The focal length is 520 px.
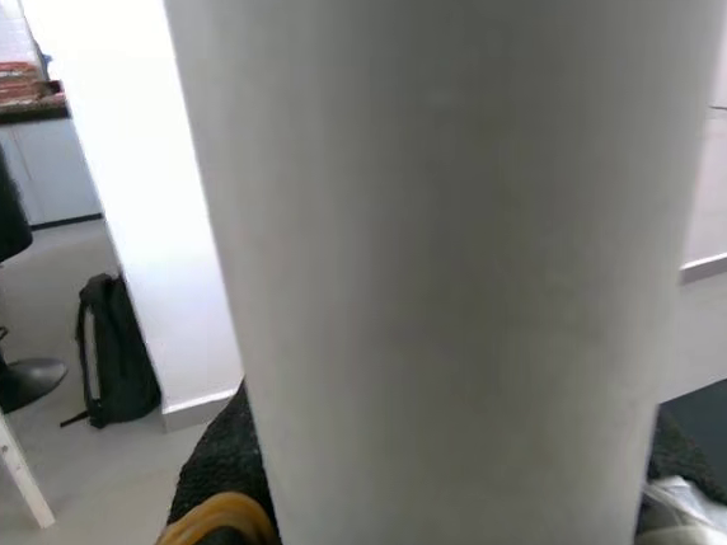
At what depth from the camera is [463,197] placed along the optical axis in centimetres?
4.7

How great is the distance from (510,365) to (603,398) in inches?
0.48

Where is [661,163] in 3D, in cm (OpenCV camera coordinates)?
(2.8, -1.0, 4.8)

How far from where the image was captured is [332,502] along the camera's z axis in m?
0.062

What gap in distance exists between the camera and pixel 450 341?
52 mm

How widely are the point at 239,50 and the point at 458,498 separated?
0.175ft

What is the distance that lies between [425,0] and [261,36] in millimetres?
16

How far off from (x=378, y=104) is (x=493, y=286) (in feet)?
0.066

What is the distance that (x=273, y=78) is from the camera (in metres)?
0.048

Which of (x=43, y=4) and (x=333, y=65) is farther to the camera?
(x=43, y=4)

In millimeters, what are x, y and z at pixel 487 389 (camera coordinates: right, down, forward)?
(13, 12, 53)

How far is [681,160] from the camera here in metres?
0.050

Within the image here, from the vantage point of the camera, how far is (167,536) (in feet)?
0.217

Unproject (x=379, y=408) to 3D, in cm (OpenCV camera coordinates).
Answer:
(0.2, 1.5, 5.5)

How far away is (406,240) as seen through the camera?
4.9 cm

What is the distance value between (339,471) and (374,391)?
0.040 feet

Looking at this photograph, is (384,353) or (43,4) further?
(43,4)

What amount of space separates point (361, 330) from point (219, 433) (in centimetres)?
3.4

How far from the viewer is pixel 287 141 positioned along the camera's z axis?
0.049m

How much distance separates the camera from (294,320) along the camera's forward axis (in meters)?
0.056

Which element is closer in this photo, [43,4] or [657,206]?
[657,206]
